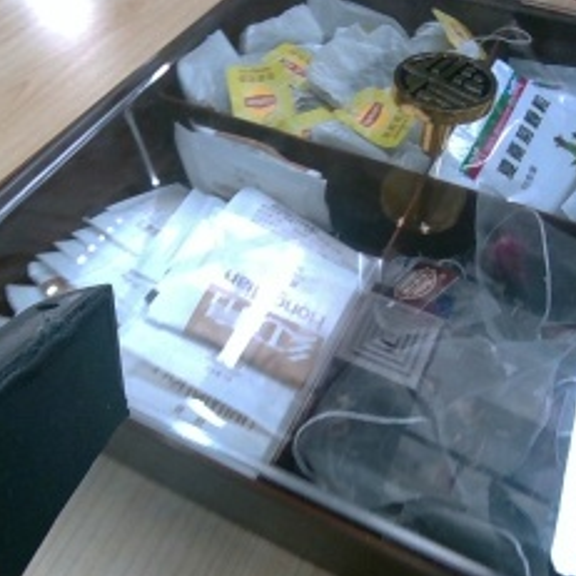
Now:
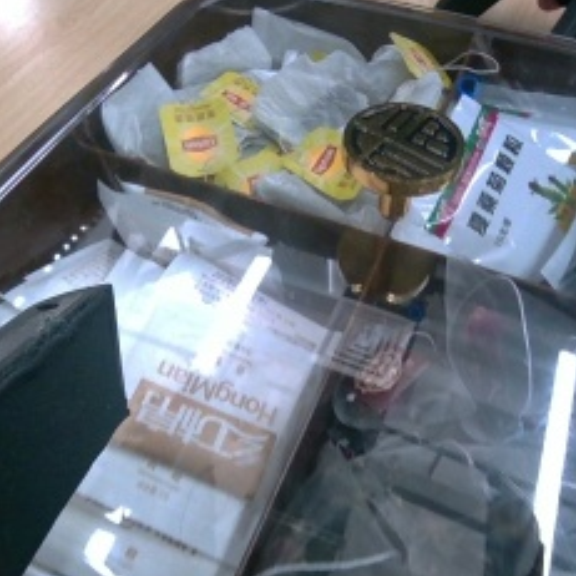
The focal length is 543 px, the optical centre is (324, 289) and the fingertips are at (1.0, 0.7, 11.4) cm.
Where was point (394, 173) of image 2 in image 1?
[436, 104]
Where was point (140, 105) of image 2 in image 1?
[211, 65]
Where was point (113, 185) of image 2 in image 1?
[188, 126]
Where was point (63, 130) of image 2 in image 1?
[142, 85]
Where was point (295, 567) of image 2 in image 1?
[343, 413]
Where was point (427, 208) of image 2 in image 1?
[462, 153]
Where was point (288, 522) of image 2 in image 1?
[334, 393]
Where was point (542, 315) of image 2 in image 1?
[561, 242]
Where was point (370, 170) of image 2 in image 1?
[415, 105]
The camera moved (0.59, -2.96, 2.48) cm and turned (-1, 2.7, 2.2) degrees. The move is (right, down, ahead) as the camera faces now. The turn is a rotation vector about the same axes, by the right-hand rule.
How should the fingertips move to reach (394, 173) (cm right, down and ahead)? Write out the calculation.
Same point in image 1: (436, 104)
Lens distortion: small
Without the rotation = (436, 104) rotated by (1, -2.7, -2.2) degrees = (403, 91)
Shift in y = 91 − 173 = -82 px
Pixels from centre = 91 − 289 = -198 px
Depth = (focal length × move down − pixels from centre × move ahead) ÷ shift = (543 × (-2.96) − (-198) × 2.48) ÷ (-82) = (-1607.28 − (-491.04)) ÷ (-82) = -1116.24 ÷ (-82) = 13.6 cm
Right of the camera = (x − centre x) × depth ÷ focal length = (394 − 324) × 13.6 ÷ 543 = 1.8 cm
Down from the camera = (y − centre y) × depth ÷ focal length = (173 − 289) × 13.6 ÷ 543 = -2.9 cm
From the fingertips = (right, down, depth) − fingertips = (1.8, -2.9, 13.6) − (1.0, 0.7, 11.4) = (0.8, -3.6, 2.2) cm
If I closed now, would that point be between the fingertips? no
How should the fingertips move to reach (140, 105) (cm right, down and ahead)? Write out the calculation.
Same point in image 1: (211, 65)
Lens distortion: small
Without the rotation = (211, 65) rotated by (1, -2.7, -2.2) degrees = (174, 56)
Shift in y = 56 − 105 = -49 px
Pixels from centre = 56 − 289 = -233 px
Depth = (focal length × move down − pixels from centre × move ahead) ÷ shift = (543 × (-2.96) − (-233) × 2.48) ÷ (-49) = (-1607.28 − (-577.84)) ÷ (-49) = -1029.44 ÷ (-49) = 21.0 cm
Right of the camera = (x − centre x) × depth ÷ focal length = (140 − 324) × 21.0 ÷ 543 = -7.1 cm
Down from the camera = (y − centre y) × depth ÷ focal length = (105 − 289) × 21.0 ÷ 543 = -7.1 cm
From the fingertips = (right, down, depth) − fingertips = (-7.1, -7.1, 21.0) − (1.0, 0.7, 11.4) = (-8.1, -7.8, 9.6) cm
If I closed now, would that point be between the fingertips? no
